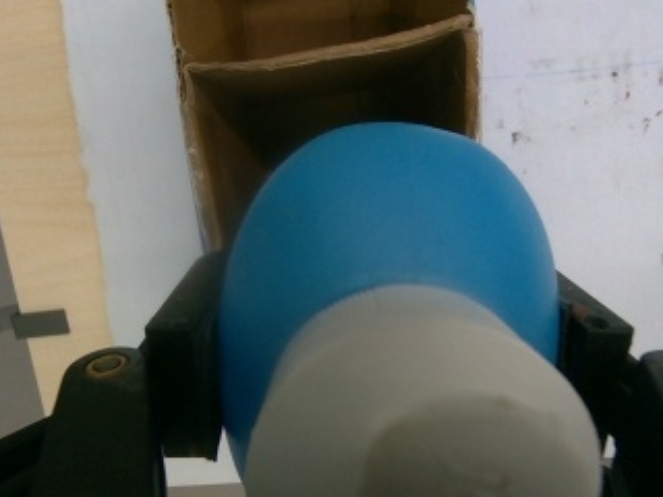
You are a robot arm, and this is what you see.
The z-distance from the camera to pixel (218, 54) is 205 millimeters.
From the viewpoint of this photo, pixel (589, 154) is 317 millimeters away.
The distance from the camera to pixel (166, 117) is 314 millimeters.
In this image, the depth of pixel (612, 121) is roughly 313 millimeters.
